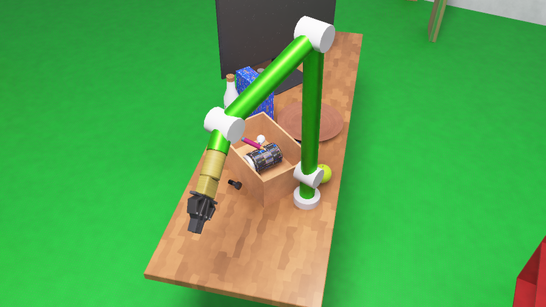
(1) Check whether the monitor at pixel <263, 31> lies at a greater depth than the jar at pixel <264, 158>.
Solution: yes
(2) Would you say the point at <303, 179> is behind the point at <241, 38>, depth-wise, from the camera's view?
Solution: no
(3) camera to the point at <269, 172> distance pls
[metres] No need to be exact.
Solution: around 1.6 metres
